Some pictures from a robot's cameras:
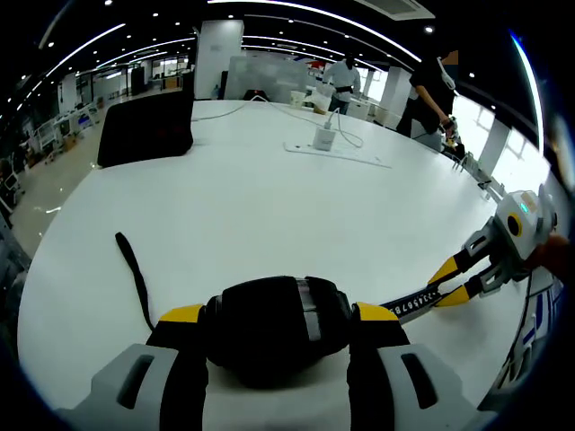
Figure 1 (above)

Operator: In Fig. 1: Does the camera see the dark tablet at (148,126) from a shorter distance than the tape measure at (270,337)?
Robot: No
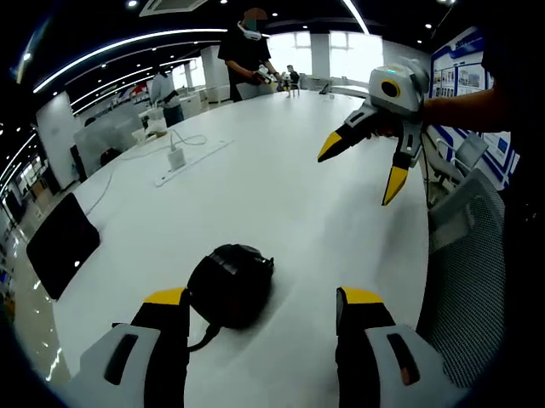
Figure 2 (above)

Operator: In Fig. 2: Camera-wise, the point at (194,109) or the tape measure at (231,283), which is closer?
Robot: The nearer one is the tape measure at (231,283).
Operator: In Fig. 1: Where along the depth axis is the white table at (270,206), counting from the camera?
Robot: Roughly 25.4 centimetres.
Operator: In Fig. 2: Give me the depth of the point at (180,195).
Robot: Estimated at 36.5 centimetres.
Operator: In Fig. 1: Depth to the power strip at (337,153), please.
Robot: Approximately 43.2 centimetres.
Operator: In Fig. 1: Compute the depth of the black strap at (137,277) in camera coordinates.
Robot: 14.1 centimetres, roughly.
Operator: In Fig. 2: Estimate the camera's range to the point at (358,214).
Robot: Somewhere near 29.0 centimetres.
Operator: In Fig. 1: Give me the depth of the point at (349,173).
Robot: Close to 36.7 centimetres.
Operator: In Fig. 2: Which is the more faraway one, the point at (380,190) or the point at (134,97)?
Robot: It's the point at (134,97).
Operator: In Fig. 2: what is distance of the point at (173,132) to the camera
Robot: 77.7 centimetres.
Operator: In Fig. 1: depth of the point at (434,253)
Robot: It's 23.9 centimetres away.
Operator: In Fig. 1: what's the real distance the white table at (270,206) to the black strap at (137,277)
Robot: Best guess: 18.6 centimetres.
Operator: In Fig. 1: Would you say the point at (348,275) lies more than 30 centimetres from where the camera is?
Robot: No
